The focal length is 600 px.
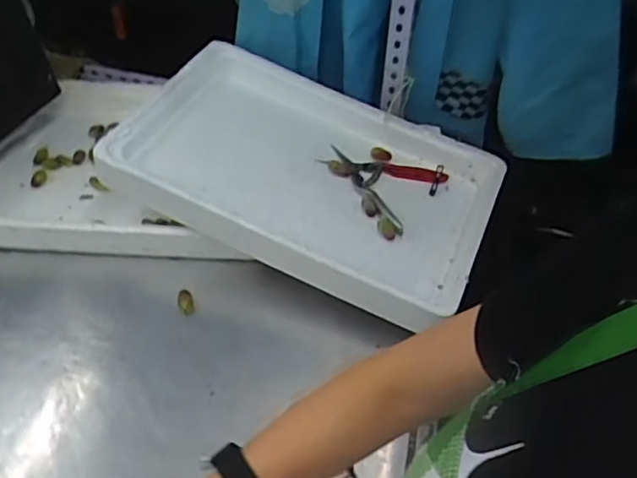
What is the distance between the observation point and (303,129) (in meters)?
0.887

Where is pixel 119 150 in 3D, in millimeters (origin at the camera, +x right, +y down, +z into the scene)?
(-250, -111, 752)

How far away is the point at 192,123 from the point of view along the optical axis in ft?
2.793

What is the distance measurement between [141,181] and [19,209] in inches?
8.77

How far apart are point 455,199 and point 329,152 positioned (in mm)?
193

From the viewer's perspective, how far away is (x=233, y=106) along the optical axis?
89.0cm

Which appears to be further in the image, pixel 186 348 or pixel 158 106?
pixel 158 106

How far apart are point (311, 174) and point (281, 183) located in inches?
1.92

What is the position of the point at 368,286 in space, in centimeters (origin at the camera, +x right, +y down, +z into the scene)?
(5.7, 5.4, 68.1)

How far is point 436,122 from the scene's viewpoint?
927mm

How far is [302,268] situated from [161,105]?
31.8cm

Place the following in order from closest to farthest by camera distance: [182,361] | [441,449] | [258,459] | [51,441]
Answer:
[441,449], [258,459], [51,441], [182,361]

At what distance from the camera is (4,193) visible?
0.838m

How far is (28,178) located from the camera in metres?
0.855

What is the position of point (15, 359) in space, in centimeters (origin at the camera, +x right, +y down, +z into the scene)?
(-34.8, 13.8, 68.7)

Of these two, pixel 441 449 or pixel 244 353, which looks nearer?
pixel 441 449

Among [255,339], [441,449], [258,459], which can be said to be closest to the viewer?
[441,449]

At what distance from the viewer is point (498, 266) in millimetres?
1010

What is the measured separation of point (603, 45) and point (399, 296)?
0.417m

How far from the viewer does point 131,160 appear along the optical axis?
2.462 ft

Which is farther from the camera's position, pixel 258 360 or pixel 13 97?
pixel 13 97

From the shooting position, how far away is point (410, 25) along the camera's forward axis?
0.822 meters

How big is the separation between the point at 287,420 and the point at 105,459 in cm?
27.6
